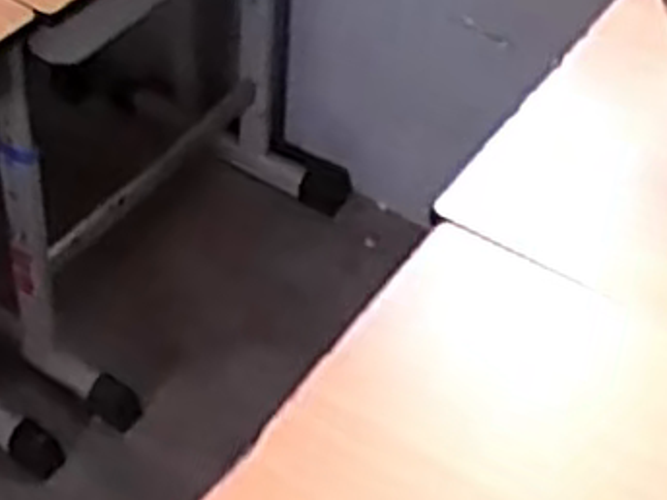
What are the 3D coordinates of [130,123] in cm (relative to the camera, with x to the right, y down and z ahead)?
(-32.4, -20.3, 200.2)

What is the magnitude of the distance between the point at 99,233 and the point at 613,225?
0.864 meters

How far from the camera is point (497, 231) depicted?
104.9 cm

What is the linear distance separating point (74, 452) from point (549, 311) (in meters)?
0.872

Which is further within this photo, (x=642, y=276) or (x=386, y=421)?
(x=642, y=276)

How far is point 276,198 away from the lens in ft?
6.498

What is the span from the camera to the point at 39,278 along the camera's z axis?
5.271 feet

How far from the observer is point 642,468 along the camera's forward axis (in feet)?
3.010

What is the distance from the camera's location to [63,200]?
196.4 centimetres

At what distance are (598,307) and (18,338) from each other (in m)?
0.914

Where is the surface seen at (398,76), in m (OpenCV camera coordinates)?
(0.092, -0.249, 1.823)

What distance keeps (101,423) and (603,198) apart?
85.8 cm

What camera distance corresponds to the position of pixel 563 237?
1.057m

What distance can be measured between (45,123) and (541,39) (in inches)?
28.82

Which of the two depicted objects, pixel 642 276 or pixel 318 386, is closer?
pixel 318 386

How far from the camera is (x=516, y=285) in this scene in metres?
1.018

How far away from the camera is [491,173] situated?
1.089 metres

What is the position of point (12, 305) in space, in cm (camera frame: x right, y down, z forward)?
(-43.8, 7.6, 170.5)

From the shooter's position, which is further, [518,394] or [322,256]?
[322,256]

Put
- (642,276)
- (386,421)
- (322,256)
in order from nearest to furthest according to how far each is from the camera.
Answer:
(386,421) < (642,276) < (322,256)

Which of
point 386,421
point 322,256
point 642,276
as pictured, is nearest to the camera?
point 386,421

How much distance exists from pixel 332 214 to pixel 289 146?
130mm

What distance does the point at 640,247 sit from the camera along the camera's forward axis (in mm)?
1057
